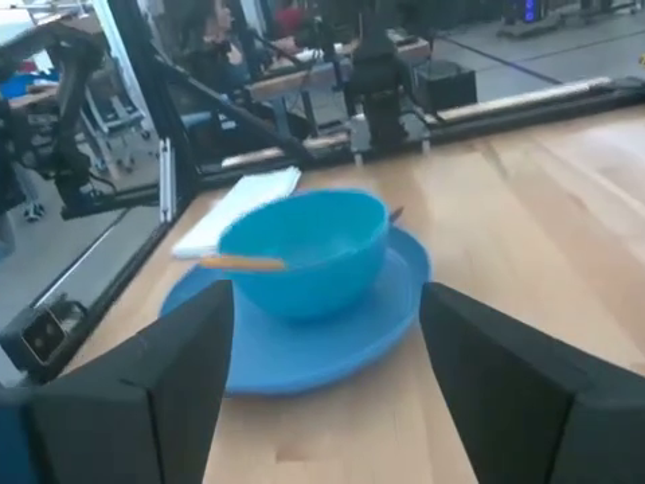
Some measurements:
Operator: how far away is the surface at (133, 98) from the camera in this shot
Measure in millimetres.
Robot: 711 mm
Operator: how far away is the surface at (591, 284) from the camera in this shot
Measure in millimetres.
Robot: 356 mm
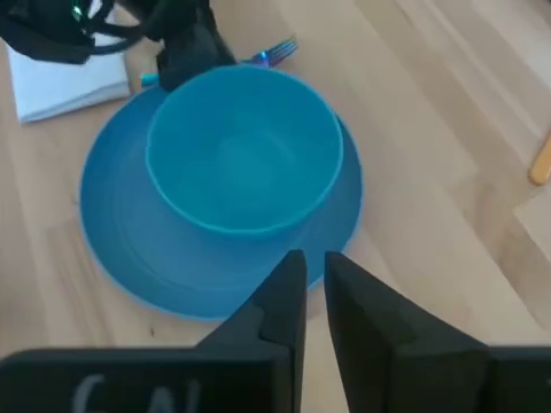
Operator: how far away is the surface at (382, 118) from the camera in this shot
Measure in millimetres.
Robot: 397 mm
Operator: how far away is the surface at (513, 297) from the camera in this shot
Measure in millimetres.
Robot: 321 mm
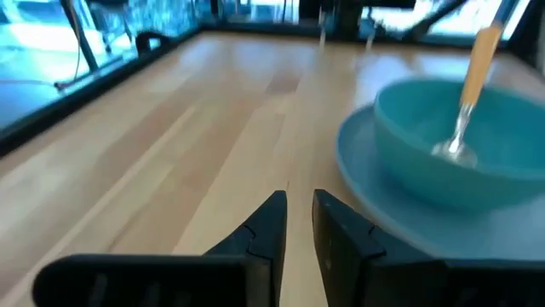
Operator: how far away is the surface at (530, 158) from the camera in this shot
Measure in millimetres.
Robot: 241 mm
Operator: how far away is the surface at (284, 67) from the camera in this shot
Measure in millimetres.
Robot: 516 mm
